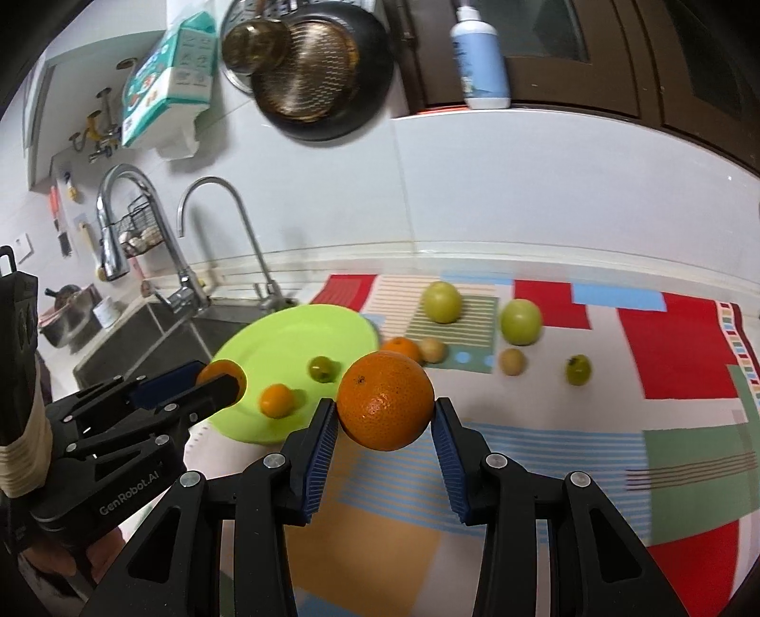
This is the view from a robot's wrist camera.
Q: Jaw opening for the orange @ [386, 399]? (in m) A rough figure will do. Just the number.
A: 0.04
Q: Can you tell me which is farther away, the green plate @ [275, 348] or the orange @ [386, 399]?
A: green plate
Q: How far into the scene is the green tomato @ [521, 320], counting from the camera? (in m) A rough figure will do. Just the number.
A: 0.28
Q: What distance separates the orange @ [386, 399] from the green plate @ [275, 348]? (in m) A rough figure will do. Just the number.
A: 0.30
